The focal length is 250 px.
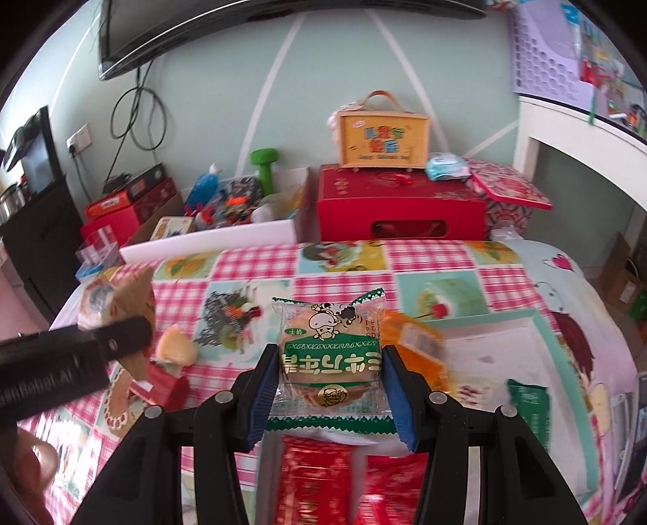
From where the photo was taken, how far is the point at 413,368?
173 mm

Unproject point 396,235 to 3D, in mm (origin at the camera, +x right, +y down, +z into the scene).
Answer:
(125, -90, 435)

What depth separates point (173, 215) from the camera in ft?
1.985

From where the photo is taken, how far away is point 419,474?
0.122 metres

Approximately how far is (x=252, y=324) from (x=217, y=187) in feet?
1.590

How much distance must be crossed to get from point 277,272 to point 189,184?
0.543 metres

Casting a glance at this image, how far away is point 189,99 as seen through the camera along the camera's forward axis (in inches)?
17.72

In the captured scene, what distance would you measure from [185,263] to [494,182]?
0.616 m

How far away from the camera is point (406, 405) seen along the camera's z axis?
0.245ft

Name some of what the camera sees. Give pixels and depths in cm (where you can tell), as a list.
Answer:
- orange packet (421, 343): 17.6 cm
- green packet (528, 407)
- white shelf (574, 154)

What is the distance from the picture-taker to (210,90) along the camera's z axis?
0.443 meters

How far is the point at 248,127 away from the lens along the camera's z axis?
528 millimetres

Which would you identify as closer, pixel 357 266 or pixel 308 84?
pixel 357 266

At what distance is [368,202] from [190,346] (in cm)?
35.3

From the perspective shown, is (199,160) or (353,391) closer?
(353,391)

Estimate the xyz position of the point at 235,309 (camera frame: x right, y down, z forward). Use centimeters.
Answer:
(-11.5, 3.1, 29.3)

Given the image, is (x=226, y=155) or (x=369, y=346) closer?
(x=369, y=346)

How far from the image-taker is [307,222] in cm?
50.9
